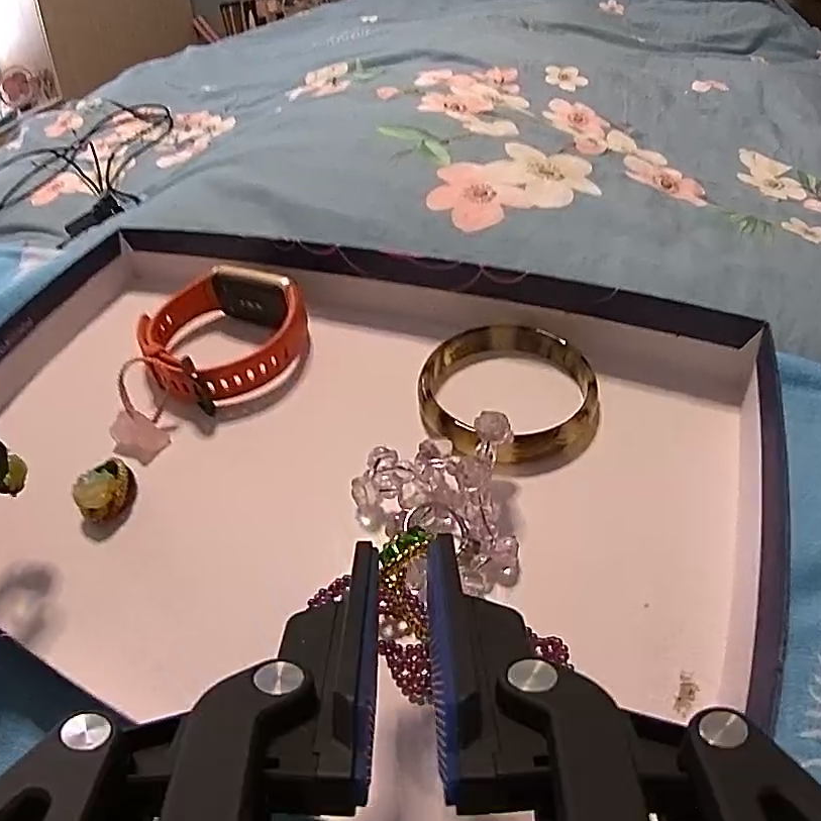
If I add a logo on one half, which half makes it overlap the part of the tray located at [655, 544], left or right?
right

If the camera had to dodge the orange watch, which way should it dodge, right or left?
right

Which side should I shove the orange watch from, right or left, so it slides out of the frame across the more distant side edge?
left

